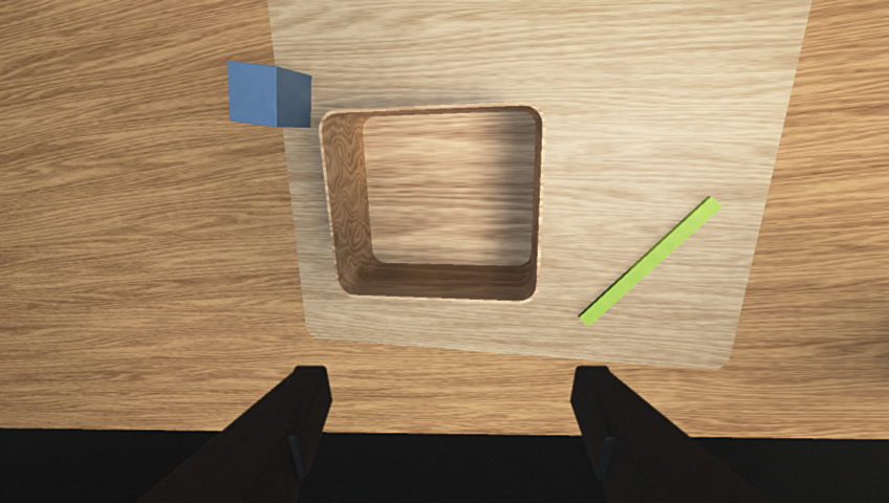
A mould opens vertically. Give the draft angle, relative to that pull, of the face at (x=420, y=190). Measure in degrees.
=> Roughly 90 deg
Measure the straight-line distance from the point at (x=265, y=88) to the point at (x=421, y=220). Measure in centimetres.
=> Roughly 14.9 centimetres
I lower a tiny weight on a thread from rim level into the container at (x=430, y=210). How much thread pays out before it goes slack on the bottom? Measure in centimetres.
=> Roughly 7.4 centimetres
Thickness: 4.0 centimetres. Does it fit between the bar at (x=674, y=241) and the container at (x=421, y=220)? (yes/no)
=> Yes
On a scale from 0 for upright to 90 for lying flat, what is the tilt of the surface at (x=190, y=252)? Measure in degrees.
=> Roughly 90 deg
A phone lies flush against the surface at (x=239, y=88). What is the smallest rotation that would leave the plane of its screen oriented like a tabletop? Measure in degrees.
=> Roughly 0 deg
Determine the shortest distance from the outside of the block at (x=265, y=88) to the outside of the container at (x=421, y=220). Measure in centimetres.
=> Roughly 4.3 centimetres
